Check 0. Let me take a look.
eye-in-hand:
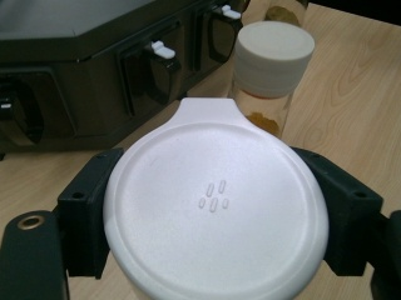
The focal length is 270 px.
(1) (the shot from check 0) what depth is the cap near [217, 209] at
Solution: The cap near [217, 209] has a depth from the camera of 7.8 cm.
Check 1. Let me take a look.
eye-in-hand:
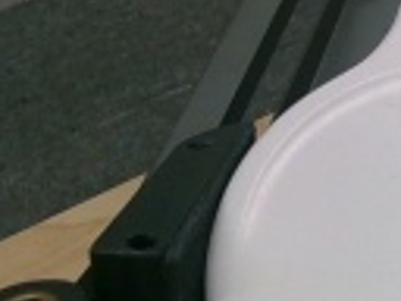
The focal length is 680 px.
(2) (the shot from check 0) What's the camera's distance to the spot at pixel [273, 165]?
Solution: The distance between the lens and the spot at pixel [273, 165] is 8.7 cm.
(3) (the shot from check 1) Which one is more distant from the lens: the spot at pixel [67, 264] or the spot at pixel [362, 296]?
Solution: As for the spot at pixel [67, 264] and the spot at pixel [362, 296], the farther away is the spot at pixel [67, 264].
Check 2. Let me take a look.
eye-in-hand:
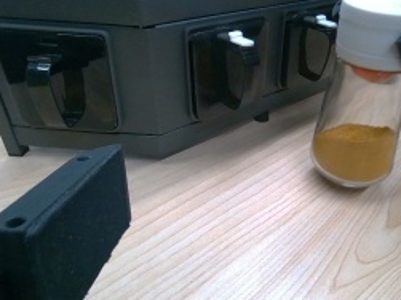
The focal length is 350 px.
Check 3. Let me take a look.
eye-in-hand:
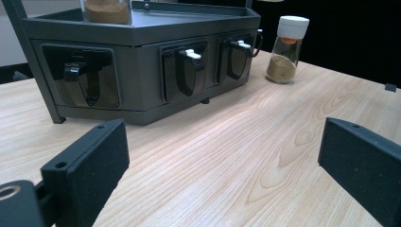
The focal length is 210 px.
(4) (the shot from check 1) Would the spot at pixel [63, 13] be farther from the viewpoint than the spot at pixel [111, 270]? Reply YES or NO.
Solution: YES.
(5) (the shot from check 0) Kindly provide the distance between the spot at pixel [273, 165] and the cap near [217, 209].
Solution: The cap near [217, 209] lies at a distance from the spot at pixel [273, 165] of about 2.3 cm.
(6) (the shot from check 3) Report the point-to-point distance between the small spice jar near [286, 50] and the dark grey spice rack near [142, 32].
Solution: Measured point to point, the small spice jar near [286, 50] and the dark grey spice rack near [142, 32] are 38.2 cm apart.
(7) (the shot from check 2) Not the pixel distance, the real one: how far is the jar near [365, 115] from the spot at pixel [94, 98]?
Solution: A string stretched from the jar near [365, 115] to the spot at pixel [94, 98] would measure 23.7 cm.
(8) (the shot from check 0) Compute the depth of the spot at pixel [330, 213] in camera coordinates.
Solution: Seen from the camera, the spot at pixel [330, 213] lies at a depth of 8.2 cm.
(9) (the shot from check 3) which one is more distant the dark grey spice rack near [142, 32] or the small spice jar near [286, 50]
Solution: Out of the dark grey spice rack near [142, 32] and the small spice jar near [286, 50], the one further from the camera is the small spice jar.
